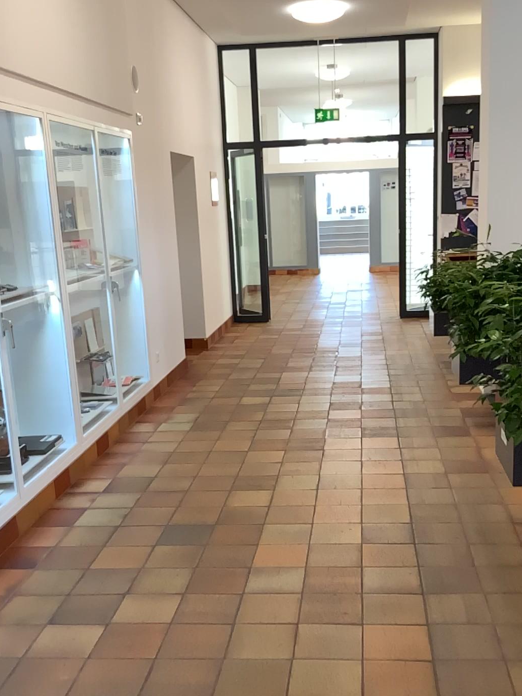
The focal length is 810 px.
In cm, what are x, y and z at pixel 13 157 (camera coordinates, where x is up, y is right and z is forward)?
(111, -144, 485)

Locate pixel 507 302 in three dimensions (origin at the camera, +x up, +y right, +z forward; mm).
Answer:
(210, 1125, 3665)

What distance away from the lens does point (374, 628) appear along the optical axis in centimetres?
305

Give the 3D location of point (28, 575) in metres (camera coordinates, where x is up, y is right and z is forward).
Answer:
(-1.03, -1.05, 3.67)

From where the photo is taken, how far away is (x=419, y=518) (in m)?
4.03

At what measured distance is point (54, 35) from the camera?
4837 mm

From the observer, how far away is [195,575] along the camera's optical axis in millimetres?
3575

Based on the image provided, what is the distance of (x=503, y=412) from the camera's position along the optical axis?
3.69 m

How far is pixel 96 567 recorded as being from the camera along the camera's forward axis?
3712 millimetres

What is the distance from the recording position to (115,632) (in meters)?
3.13

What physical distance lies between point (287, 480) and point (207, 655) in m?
1.84

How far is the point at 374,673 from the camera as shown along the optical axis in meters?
2.75

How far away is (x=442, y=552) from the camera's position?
12.0 ft
